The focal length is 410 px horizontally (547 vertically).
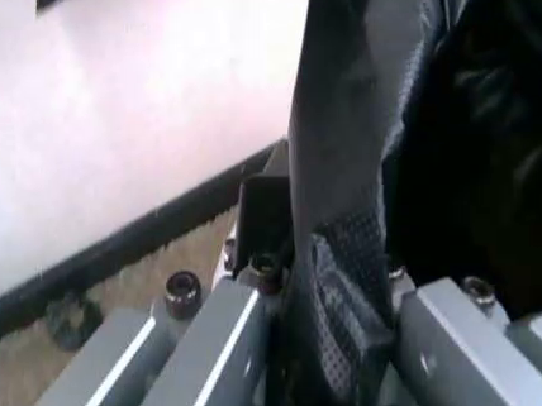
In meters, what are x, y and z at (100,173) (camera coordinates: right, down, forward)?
(-0.157, -0.020, 0.374)

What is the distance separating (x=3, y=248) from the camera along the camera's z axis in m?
0.368

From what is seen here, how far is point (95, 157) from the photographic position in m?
0.358

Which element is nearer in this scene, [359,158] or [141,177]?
[359,158]

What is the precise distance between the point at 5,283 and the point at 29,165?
0.413ft

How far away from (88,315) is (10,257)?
9.5cm

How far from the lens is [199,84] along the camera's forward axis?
0.370 meters

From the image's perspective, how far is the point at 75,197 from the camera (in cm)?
37.6

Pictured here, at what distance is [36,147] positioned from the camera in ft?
1.049

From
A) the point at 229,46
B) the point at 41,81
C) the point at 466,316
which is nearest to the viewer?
the point at 466,316

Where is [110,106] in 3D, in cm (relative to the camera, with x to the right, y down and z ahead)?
(-13.2, -6.0, 33.3)

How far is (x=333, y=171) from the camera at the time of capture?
0.090 m

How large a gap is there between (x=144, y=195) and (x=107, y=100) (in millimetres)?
114

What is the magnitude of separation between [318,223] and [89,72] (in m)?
0.271

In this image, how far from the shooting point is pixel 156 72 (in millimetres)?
336

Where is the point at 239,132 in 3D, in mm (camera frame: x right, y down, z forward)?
(-34, -58, 444)

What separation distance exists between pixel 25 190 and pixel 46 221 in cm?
4.0

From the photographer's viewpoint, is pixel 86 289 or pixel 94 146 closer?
pixel 94 146

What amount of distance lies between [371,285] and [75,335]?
0.423m

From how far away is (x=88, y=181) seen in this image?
1.217 ft

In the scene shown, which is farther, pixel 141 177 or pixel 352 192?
pixel 141 177

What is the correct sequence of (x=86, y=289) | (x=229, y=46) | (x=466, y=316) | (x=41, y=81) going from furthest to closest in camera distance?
(x=86, y=289)
(x=229, y=46)
(x=41, y=81)
(x=466, y=316)

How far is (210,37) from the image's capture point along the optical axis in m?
0.342
